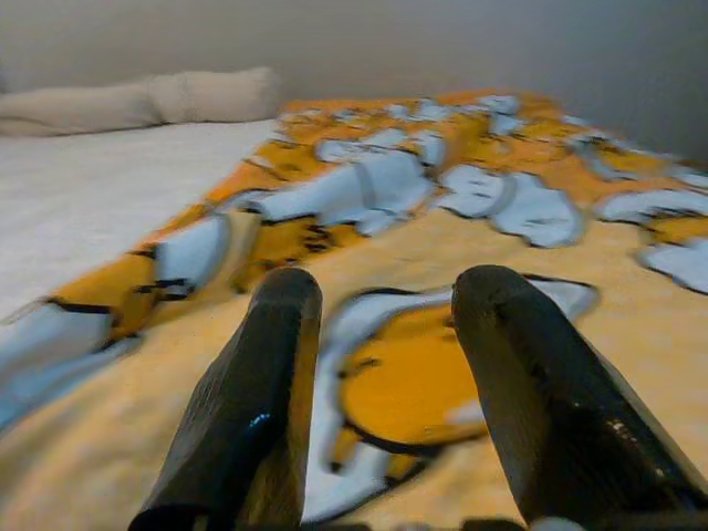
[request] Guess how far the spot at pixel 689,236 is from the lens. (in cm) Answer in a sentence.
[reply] The camera is separated from the spot at pixel 689,236 by 39 centimeters.
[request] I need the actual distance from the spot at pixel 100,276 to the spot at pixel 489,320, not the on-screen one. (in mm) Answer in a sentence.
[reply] The vector from the spot at pixel 100,276 to the spot at pixel 489,320 has a length of 320 millimeters.
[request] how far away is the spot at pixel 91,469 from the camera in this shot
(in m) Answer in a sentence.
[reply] The spot at pixel 91,469 lies at roughly 0.25 meters from the camera.
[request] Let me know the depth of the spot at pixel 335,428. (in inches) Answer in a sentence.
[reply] The z-distance from the camera to the spot at pixel 335,428 is 10 inches.
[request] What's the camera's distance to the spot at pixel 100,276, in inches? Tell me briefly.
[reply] The depth of the spot at pixel 100,276 is 13 inches.
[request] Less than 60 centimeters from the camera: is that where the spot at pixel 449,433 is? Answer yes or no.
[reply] Yes.
